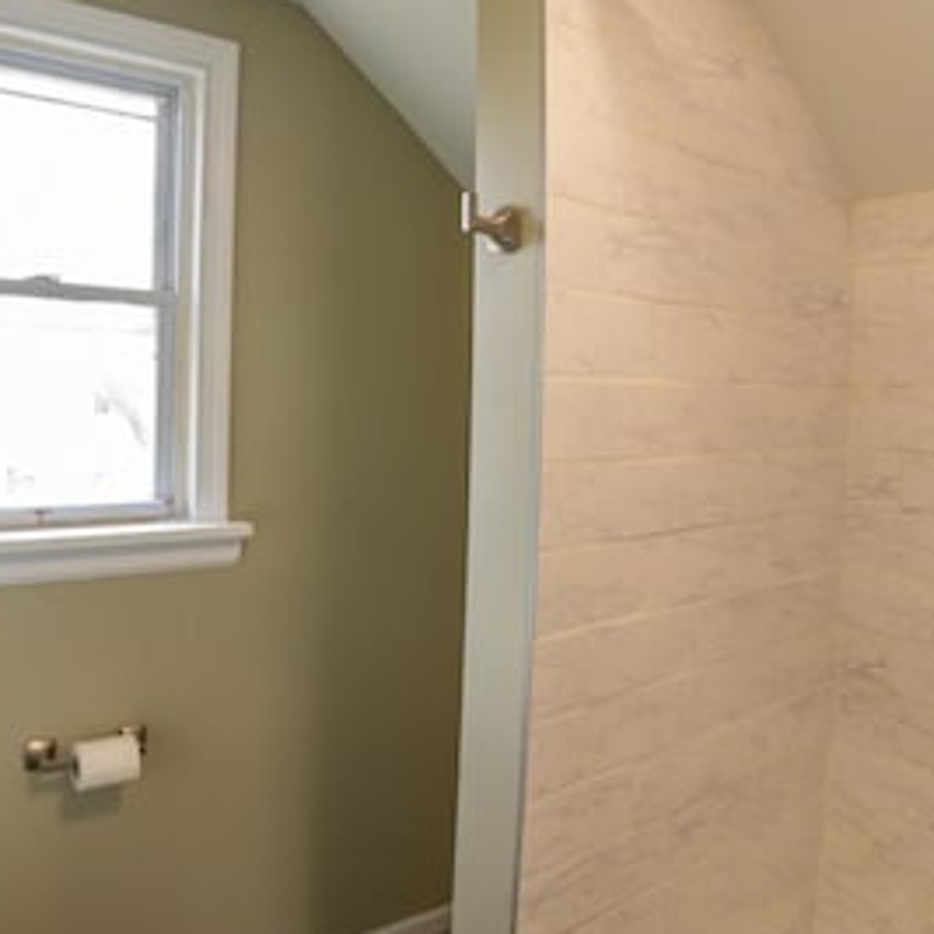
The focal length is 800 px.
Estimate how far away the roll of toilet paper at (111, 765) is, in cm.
163.9
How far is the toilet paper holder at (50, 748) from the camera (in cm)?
163.0
